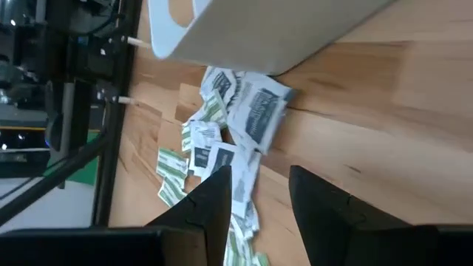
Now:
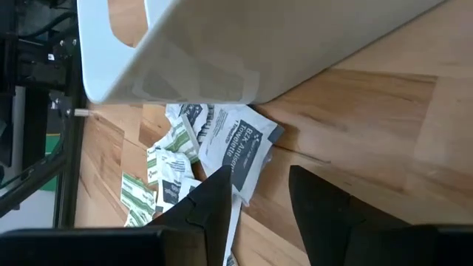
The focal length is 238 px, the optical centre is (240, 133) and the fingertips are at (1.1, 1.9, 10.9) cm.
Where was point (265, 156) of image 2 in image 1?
[281, 114]
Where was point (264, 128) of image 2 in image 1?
[281, 93]
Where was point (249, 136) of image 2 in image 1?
[269, 100]
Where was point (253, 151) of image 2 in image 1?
[272, 111]
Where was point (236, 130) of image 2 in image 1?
[259, 96]
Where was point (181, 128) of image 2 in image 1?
[213, 100]
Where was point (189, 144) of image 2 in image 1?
[219, 113]
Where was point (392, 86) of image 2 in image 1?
[380, 52]
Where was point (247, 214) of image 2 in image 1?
[264, 166]
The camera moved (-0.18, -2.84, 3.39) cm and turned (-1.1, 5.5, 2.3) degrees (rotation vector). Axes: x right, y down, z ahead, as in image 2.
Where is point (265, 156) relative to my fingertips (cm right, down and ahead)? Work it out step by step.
Same point in image 1: (281, 114)
Lens distortion: small
Without the rotation = (281, 114) rotated by (1.1, -5.5, -2.3) degrees = (257, 108)
Parallax in y = 108 - 156 = -48 px
Pixels from centre = 108 - 133 = -25 px
Depth = (focal length × move down - pixels from centre × move ahead) / parallax = (238 × (-2.84) - (-25) × 3.39) / (-48) = (-675.92 - (-84.75)) / (-48) = -591.17 / (-48) = 12.3 cm
Right of the camera = (x - centre x) × depth / focal length = (265 - 240) × 12.3 / 238 = 1.3 cm
Down from the camera = (y - centre y) × depth / focal length = (156 - 133) × 12.3 / 238 = 1.2 cm
Offset = (right, down, depth) - fingertips = (1.3, 1.2, 12.3) - (1.1, 1.9, 10.9) = (0.2, -0.7, 1.4) cm
Between the fingers? no
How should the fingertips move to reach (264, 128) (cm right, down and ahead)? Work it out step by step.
Same point in image 1: (281, 93)
Lens distortion: small
Without the rotation = (281, 93) rotated by (1.1, -5.5, -2.3) degrees = (256, 88)
Parallax in y = 88 - 128 = -40 px
Pixels from centre = 88 - 133 = -45 px
Depth = (focal length × move down - pixels from centre × move ahead) / parallax = (238 × (-2.84) - (-45) × 3.39) / (-40) = (-675.92 - (-152.55)) / (-40) = -523.37 / (-40) = 13.1 cm
Right of the camera = (x - centre x) × depth / focal length = (264 - 240) × 13.1 / 238 = 1.3 cm
Down from the camera = (y - centre y) × depth / focal length = (128 - 133) × 13.1 / 238 = -0.3 cm
Offset = (right, down, depth) - fingertips = (1.3, -0.3, 13.1) - (1.1, 1.9, 10.9) = (0.2, -2.2, 2.2) cm
Between the fingers? no
